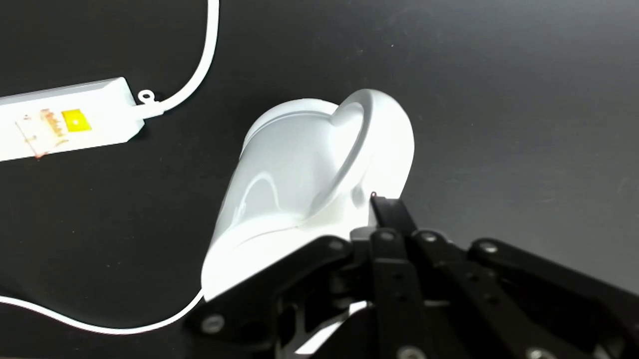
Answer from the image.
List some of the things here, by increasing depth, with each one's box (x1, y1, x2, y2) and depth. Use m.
1. white mug: [201, 89, 414, 301]; 0.234 m
2. white power strip: [0, 77, 144, 161]; 0.318 m
3. thin white cable: [0, 0, 219, 335]; 0.331 m

